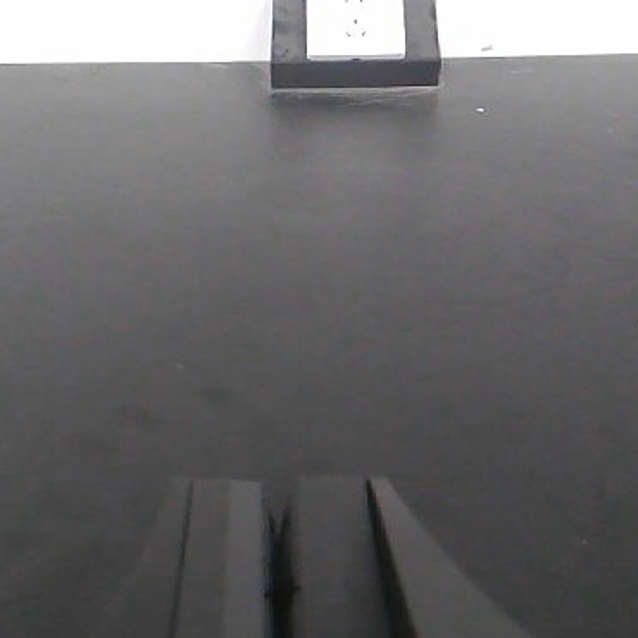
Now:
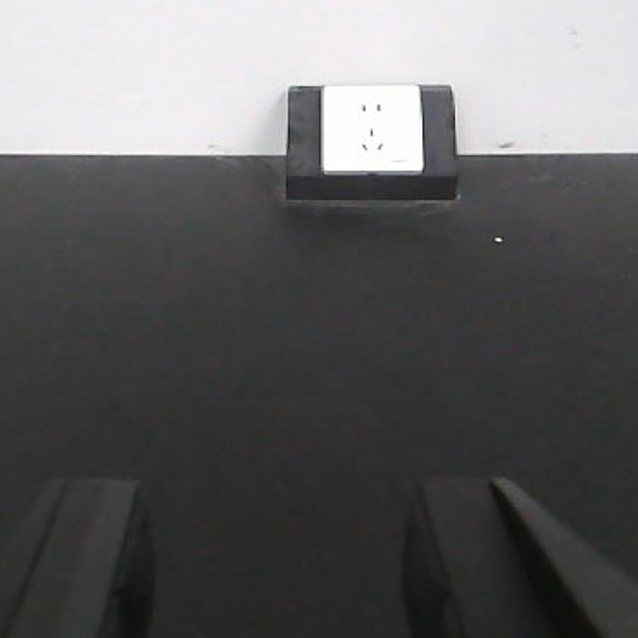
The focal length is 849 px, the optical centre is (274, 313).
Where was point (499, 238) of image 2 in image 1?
[480, 109]
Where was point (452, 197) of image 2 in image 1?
[435, 84]
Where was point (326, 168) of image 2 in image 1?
[311, 54]
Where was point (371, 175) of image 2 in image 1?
[355, 60]
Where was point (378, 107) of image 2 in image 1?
[361, 0]
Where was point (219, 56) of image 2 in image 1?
out of view
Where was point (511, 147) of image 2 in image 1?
[492, 50]
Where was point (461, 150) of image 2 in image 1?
[444, 53]
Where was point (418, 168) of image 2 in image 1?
[400, 53]
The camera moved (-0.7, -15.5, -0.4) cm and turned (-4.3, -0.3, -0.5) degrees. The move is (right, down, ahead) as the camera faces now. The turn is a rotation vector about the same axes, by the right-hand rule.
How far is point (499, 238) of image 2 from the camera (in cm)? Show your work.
Match in image 1: (480, 109)
Lens distortion: small
With the camera's turn undone = (480, 109) rotated by (4.3, 0.3, 0.5) degrees = (491, 42)
Parallax in y = 42 - 238 = -196 px
Pixels from centre = 42 - 313 = -271 px
Depth = (focal length * move down - pixels from centre * move ahead) / parallax = (849 * (-15.5) - (-271) * (-0.4)) / (-196) = (-13159.5 - 108.4) / (-196) = -13267.9 / (-196) = 67.7 cm
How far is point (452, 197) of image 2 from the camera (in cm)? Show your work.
Match in image 1: (435, 84)
Lens distortion: small
With the camera's turn undone = (435, 84) rotated by (4.3, 0.3, 0.5) degrees = (446, 15)
Parallax in y = 15 - 197 = -182 px
Pixels from centre = 15 - 313 = -298 px
Depth = (focal length * move down - pixels from centre * move ahead) / parallax = (849 * (-15.5) - (-298) * (-0.4)) / (-182) = (-13159.5 - 119.2) / (-182) = -13278.7 / (-182) = 73.0 cm
